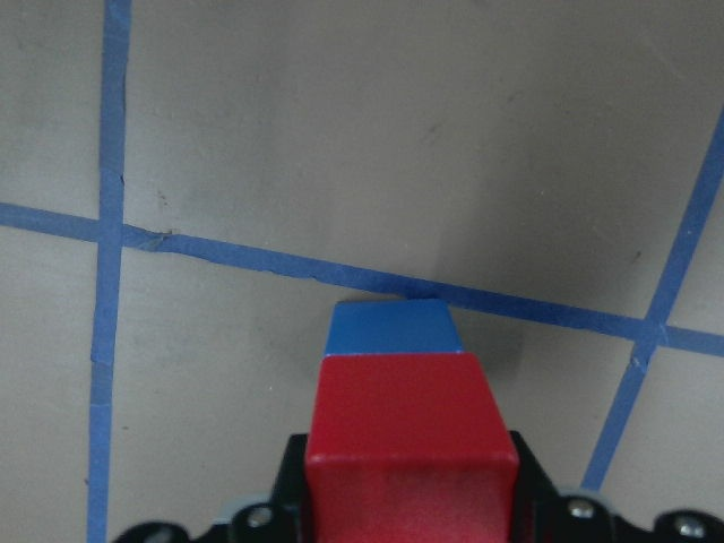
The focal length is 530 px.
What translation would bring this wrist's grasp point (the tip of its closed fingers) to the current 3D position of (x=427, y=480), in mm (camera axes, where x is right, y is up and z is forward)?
(3, 8, -36)

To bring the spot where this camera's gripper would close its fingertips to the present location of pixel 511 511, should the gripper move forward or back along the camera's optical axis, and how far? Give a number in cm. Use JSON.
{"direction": "back", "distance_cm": 3.1}

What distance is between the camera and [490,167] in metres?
0.211

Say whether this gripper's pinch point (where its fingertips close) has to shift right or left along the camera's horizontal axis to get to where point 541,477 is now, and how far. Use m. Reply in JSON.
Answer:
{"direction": "right", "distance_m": 0.031}

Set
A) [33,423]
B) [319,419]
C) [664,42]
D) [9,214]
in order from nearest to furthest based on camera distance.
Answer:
[319,419] → [664,42] → [9,214] → [33,423]

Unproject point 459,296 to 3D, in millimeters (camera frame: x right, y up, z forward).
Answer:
(41, -11, 228)

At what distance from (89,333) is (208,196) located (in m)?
0.085

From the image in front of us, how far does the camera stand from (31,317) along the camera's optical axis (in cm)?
23.4

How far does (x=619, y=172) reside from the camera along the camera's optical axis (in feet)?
0.692

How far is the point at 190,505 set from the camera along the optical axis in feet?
0.865

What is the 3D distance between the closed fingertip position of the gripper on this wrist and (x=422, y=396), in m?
0.027

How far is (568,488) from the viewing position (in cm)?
25.7

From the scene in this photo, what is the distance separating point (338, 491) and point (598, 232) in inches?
6.12

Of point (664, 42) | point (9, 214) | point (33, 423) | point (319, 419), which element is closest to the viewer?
point (319, 419)

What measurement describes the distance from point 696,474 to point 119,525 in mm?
289

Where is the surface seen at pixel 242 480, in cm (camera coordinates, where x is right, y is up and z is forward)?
(-6.0, -10.3, 25.8)

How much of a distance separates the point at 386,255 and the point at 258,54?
0.093 m

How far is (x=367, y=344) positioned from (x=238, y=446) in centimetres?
10.7

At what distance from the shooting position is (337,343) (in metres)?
0.190

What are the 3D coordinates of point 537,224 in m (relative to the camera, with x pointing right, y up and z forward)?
(0.072, 0.019, 0.218)

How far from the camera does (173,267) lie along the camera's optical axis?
0.226 meters

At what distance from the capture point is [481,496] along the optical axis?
12.5 cm

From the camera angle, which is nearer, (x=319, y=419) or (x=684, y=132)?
(x=319, y=419)

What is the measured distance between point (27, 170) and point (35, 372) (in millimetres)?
94

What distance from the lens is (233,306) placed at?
0.231m

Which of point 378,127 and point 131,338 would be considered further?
point 131,338
